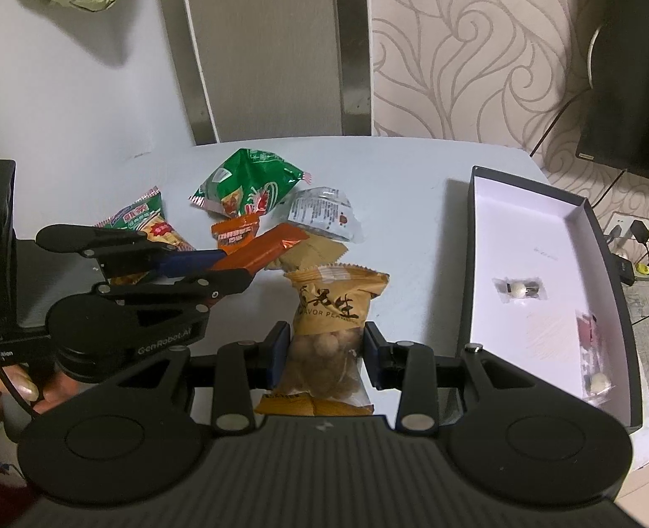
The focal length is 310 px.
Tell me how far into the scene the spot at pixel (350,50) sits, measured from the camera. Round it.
44 centimetres.
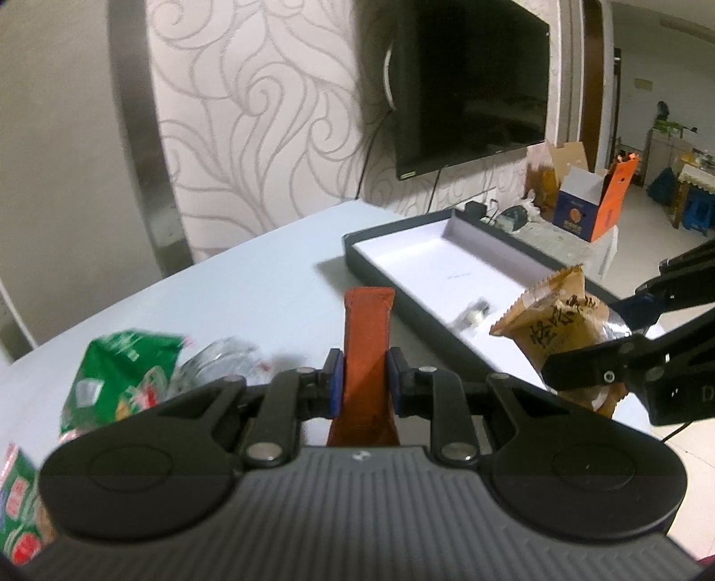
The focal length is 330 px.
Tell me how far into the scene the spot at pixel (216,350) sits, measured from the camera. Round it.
23 centimetres.
